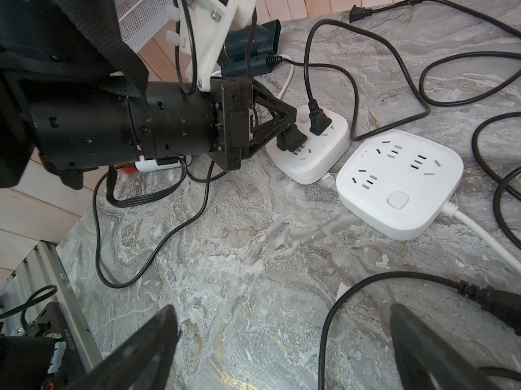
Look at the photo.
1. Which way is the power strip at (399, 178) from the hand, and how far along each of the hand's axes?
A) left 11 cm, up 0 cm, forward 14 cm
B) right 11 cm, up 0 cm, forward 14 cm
B
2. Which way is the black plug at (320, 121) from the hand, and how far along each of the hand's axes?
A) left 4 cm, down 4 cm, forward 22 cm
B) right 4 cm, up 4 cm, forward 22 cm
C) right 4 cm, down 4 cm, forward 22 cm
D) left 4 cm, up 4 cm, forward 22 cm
B
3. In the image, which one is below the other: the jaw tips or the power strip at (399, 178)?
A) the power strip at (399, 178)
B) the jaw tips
B
